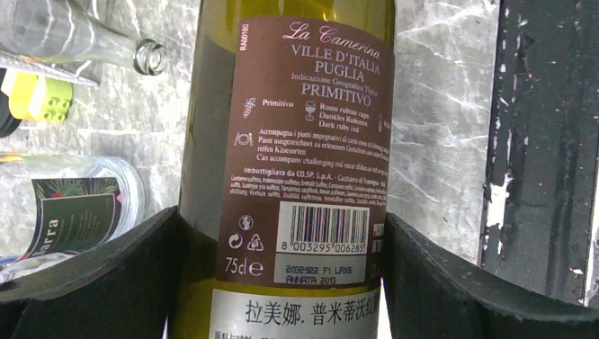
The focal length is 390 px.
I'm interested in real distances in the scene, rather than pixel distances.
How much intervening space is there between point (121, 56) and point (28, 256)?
0.617 feet

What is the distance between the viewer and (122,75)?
1.374ft

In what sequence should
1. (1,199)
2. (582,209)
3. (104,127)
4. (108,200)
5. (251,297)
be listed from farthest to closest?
(104,127) → (108,200) → (1,199) → (582,209) → (251,297)

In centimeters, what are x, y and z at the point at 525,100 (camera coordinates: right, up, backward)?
(15.3, 4.7, -26.2)

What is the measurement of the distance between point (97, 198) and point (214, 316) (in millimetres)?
288

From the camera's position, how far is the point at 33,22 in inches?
14.68

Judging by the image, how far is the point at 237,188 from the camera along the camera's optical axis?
0.355 ft

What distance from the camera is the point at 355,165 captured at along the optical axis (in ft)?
0.373

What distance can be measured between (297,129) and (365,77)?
0.028 meters

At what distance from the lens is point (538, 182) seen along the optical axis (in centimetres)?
25.8

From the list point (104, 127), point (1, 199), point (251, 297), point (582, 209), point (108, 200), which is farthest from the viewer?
point (104, 127)

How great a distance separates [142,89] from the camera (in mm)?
407

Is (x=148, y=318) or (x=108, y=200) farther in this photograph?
(x=108, y=200)

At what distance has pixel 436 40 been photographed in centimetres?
28.7

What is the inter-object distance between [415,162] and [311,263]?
8.14 inches

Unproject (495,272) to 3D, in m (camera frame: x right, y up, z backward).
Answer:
(0.137, -0.072, -0.269)

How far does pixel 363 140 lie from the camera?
0.116 m

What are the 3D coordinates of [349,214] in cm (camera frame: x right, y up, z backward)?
(1.4, -1.3, -11.2)

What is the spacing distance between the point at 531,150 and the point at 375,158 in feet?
0.631

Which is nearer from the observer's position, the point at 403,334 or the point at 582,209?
the point at 403,334

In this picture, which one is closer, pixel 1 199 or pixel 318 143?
pixel 318 143

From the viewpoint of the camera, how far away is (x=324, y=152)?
0.109 metres

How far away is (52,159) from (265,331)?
12.32 inches
